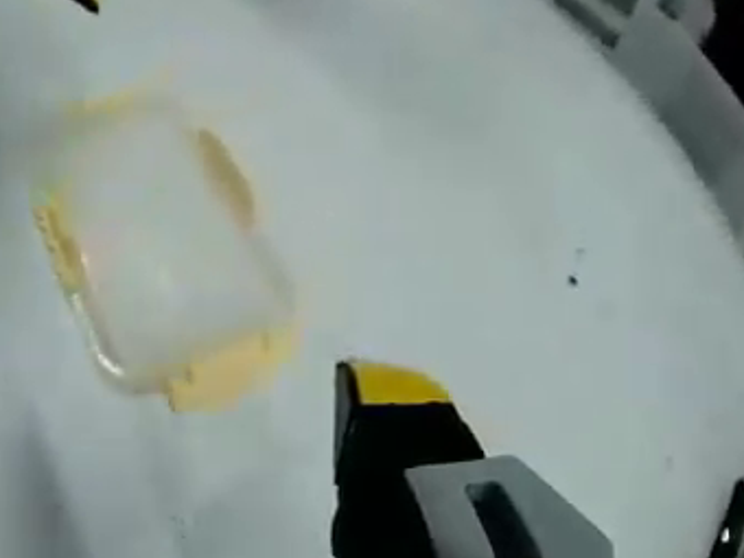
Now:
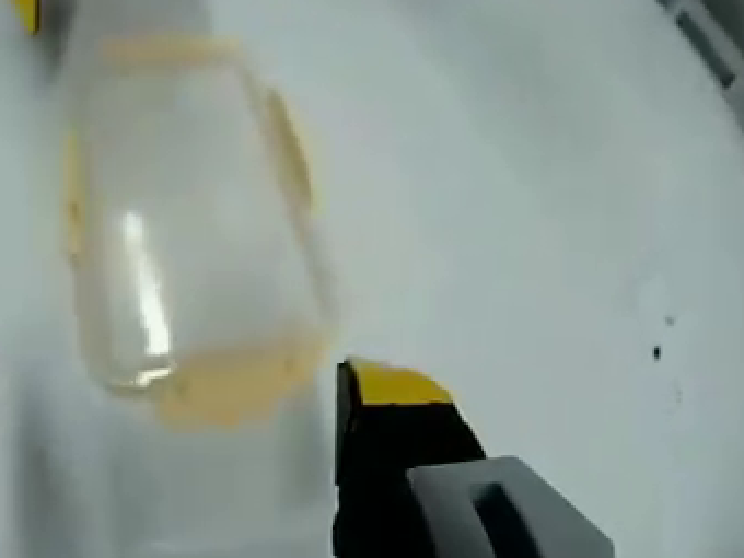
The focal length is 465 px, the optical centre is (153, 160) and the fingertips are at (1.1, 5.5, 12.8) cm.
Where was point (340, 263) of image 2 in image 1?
[291, 265]
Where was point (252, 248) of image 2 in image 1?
[213, 260]
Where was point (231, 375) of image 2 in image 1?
[219, 363]
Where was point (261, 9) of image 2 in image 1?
[175, 61]
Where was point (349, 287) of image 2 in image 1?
[301, 283]
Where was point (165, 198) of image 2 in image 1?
[128, 229]
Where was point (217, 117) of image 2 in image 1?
[161, 160]
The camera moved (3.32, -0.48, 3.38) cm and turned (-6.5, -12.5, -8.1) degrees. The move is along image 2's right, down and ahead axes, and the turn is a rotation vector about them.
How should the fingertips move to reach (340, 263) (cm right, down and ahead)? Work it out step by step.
Match in image 1: (291, 265)
Lens distortion: too large to triangulate
Estimated depth: about 19.1 cm
Right of the camera: about 8.3 cm
Down from the camera: about 4.6 cm
Offset = (right, down, depth) - fingertips = (8.3, 4.6, 19.1) - (1.1, 5.5, 12.8) = (7.2, -0.9, 6.3) cm
Between the fingers? no
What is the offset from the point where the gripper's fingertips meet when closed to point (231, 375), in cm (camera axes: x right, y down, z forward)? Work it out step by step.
Match in image 1: (219, 363)
Lens distortion: significant, but it mostly cancels in the depth
With the camera's turn undone = (219, 363) rotated by (6.5, 12.5, 8.1) degrees = (295, 325)
Parallax in x = 295 - 231 = 64 px
Pixels from centre = 295 - 153 = 142 px
Depth = (focal length * move right - pixels from centre * move ahead) / parallax = (465 * 3.32 - 142 * 3.38) / 64 = (1543.8 - 479.96) / 64 = 1063.84 / 64 = 16.6 cm
Right of the camera: about 3.1 cm
Down from the camera: about 8.4 cm
Offset = (right, down, depth) - fingertips = (3.1, 8.4, 16.6) - (1.1, 5.5, 12.8) = (2.0, 2.9, 3.8) cm
Between the fingers? no
